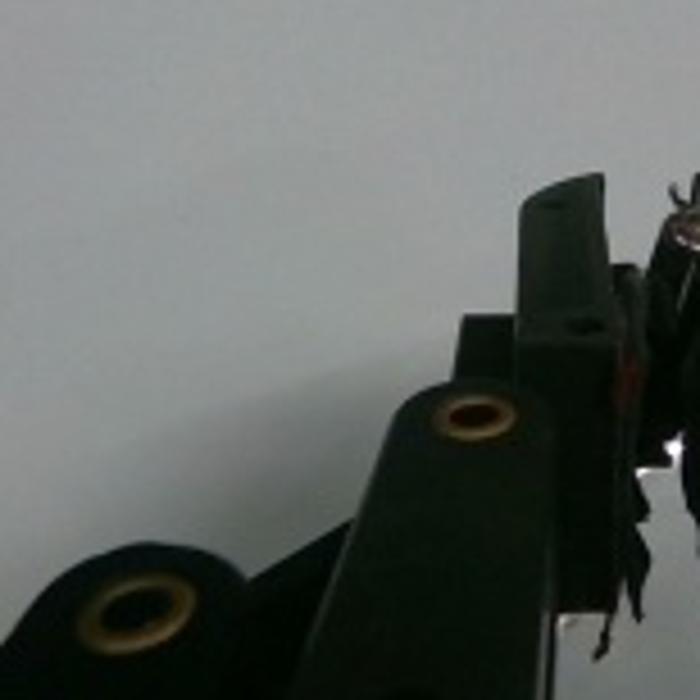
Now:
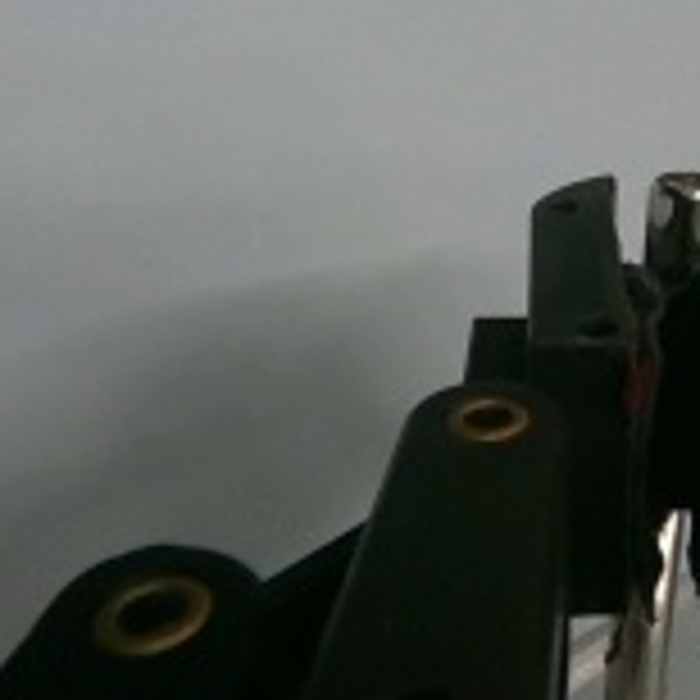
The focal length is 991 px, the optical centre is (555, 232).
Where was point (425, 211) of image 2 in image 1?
[415, 160]
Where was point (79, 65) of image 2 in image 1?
[137, 98]
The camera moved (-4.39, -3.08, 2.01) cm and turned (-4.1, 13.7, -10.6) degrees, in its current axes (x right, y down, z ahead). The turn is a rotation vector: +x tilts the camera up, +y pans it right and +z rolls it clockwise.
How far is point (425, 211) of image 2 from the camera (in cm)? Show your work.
Same point in image 1: (415, 160)
Lens distortion: small
With the camera's turn undone = (415, 160) rotated by (4.1, -13.7, 10.6) degrees = (183, 32)
Shift in x = 183 - 425 = -242 px
Pixels from centre = 183 - 555 = -372 px
Depth = (focal length * move right - pixels from centre * move ahead) / shift = (991 * (-4.39) - (-372) * 2.01) / (-242) = (-4350.49 - (-747.72)) / (-242) = -3602.77 / (-242) = 14.9 cm
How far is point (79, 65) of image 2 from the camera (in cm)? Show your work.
Same point in image 1: (137, 98)
Lens distortion: small
With the camera's turn undone = (137, 98) rotated by (4.1, -13.7, 10.6) degrees = (-142, -111)
Shift in x = -142 - 79 = -221 px
Pixels from centre = -142 - 555 = -697 px
Depth = (focal length * move right - pixels from centre * move ahead) / shift = (991 * (-4.39) - (-697) * 2.01) / (-221) = (-4350.49 - (-1400.97)) / (-221) = -2949.52 / (-221) = 13.3 cm
